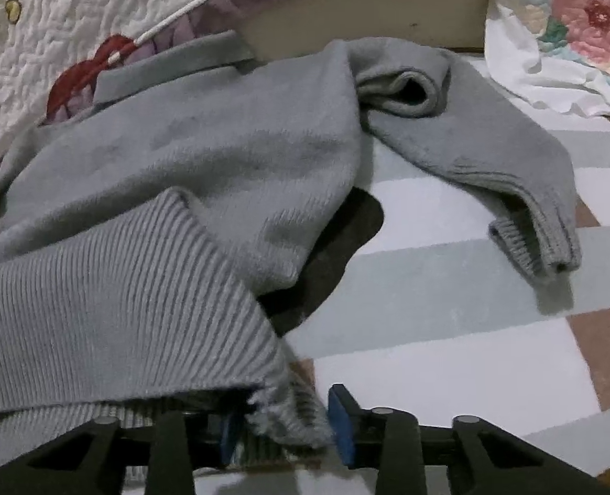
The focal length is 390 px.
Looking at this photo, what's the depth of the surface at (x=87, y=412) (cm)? 13.1 cm or so.
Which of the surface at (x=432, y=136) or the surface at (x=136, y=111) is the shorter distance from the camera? The closer one is the surface at (x=432, y=136).
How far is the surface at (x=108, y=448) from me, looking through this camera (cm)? It's roughly 6.8 cm from the lens.
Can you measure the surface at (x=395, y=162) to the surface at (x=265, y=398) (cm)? Around 21.9 cm.
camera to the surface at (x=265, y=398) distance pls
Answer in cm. Roughly 11.8 cm.
